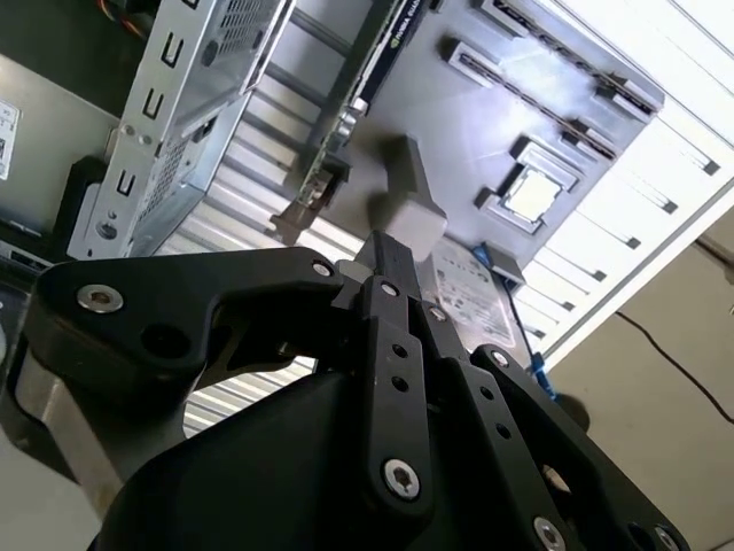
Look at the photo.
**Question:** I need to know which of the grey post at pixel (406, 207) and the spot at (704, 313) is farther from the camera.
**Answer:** spot at (704, 313)

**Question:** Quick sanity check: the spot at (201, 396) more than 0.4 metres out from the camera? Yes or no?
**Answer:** yes

